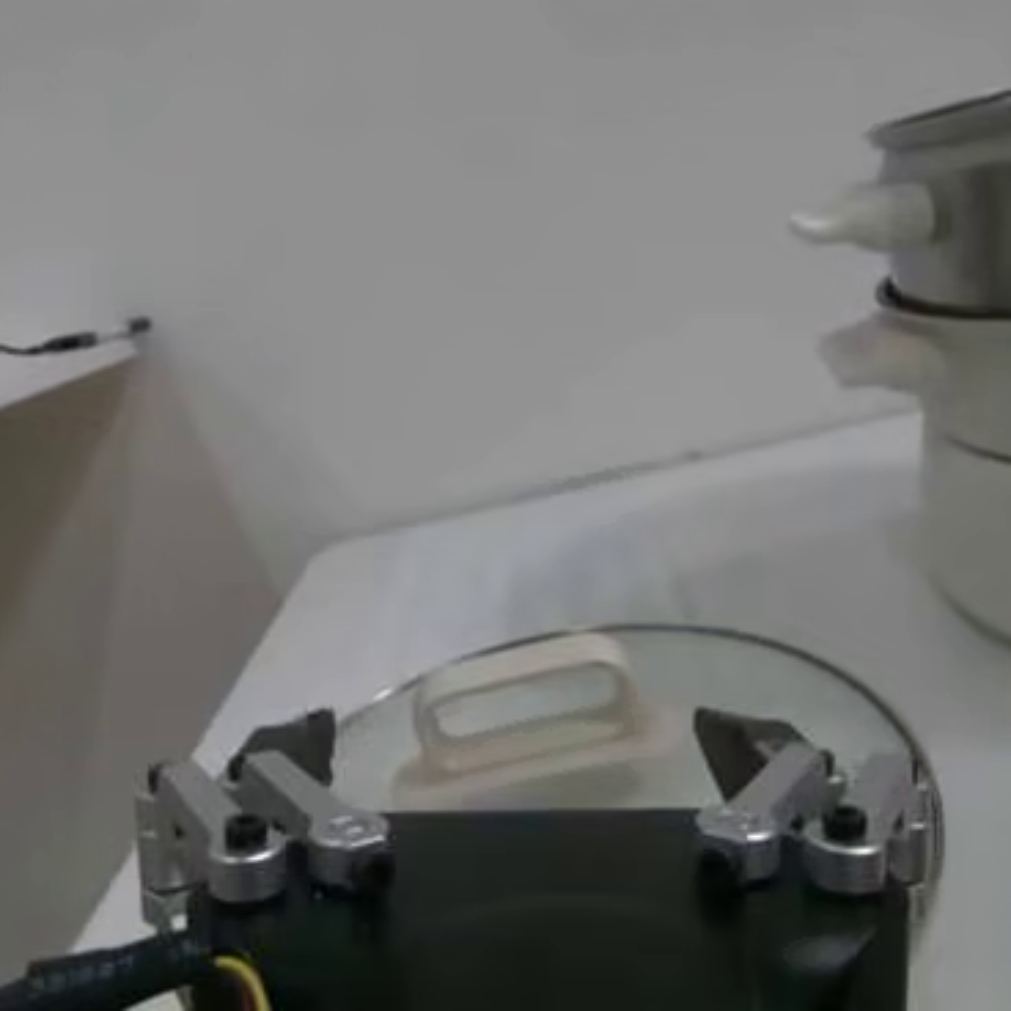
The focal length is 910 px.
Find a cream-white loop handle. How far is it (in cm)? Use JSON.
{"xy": [501, 671], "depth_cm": 34.9}
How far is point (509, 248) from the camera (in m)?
0.685
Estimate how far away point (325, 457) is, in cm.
74.8
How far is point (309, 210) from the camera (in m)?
0.687
